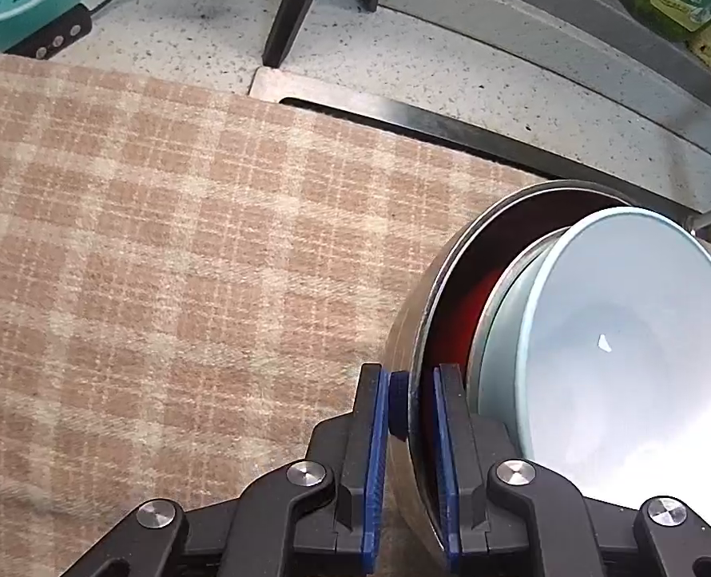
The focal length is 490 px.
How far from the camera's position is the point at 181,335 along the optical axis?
20.9cm

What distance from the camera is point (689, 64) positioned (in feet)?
1.13

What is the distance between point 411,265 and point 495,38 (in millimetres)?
237

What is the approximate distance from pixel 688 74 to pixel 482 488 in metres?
0.47

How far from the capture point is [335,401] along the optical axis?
22.2cm

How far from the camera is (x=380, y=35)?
0.33 m

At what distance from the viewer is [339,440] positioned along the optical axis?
0.10m

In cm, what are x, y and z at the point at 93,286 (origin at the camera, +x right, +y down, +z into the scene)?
(-12.0, 0.1, 20.2)

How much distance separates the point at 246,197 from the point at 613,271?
0.17 meters

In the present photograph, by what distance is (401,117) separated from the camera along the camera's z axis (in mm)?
312

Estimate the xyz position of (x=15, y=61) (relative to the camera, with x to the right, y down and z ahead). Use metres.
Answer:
(-0.199, -0.122, 0.208)

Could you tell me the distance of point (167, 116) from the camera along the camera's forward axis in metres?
0.23

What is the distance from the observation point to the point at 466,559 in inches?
2.57

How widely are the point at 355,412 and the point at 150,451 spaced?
0.443 ft

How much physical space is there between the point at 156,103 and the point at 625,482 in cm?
26.7

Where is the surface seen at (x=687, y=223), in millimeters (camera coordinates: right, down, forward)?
(303, -55, 373)

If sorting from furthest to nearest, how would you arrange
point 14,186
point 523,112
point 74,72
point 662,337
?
point 523,112 → point 74,72 → point 14,186 → point 662,337

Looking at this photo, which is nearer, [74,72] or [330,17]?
[74,72]

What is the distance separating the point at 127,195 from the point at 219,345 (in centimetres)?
8.5

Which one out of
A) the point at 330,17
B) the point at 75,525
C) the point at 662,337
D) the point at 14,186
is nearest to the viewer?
the point at 662,337

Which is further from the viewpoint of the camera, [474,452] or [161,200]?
[161,200]

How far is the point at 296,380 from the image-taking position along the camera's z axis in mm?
219

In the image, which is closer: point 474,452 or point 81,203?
point 474,452
